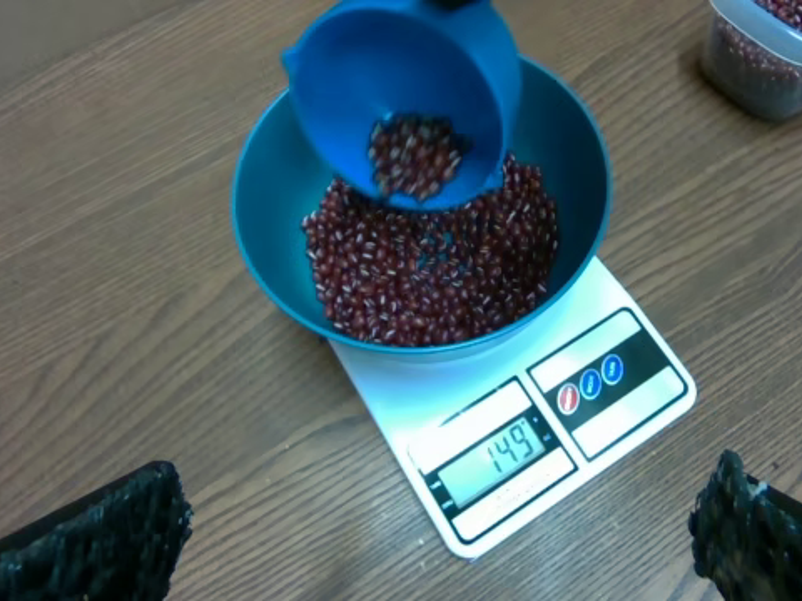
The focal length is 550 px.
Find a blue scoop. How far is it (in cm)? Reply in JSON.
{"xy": [391, 57], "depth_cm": 20.1}
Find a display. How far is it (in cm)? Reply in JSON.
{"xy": [510, 449], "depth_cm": 27.2}
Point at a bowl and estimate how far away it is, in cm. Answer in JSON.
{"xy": [284, 174], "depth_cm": 27.3}
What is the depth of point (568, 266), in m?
0.250
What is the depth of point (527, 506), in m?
0.263
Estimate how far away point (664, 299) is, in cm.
32.1
